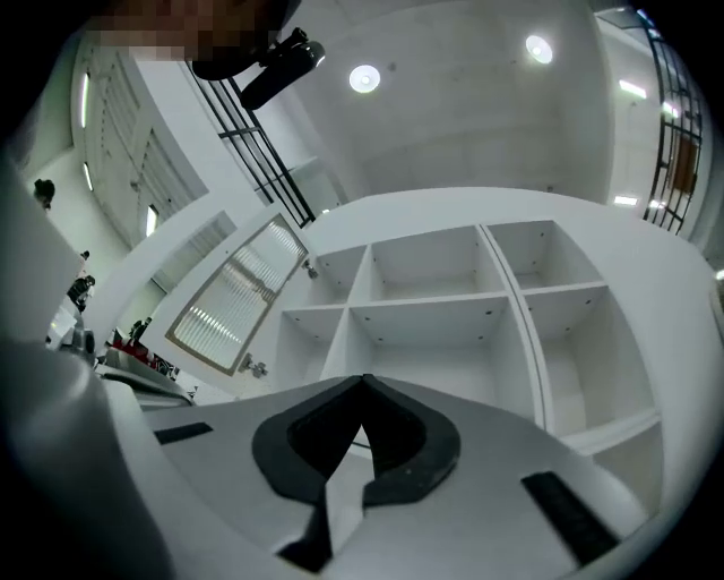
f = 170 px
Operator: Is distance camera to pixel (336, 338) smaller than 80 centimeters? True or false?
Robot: True.
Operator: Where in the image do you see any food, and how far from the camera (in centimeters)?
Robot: I can't spot any food.
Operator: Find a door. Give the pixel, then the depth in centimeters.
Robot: (231, 300), 42.2 centimeters
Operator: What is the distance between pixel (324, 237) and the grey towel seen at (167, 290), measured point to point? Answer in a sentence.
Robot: This photo doesn't show any grey towel.
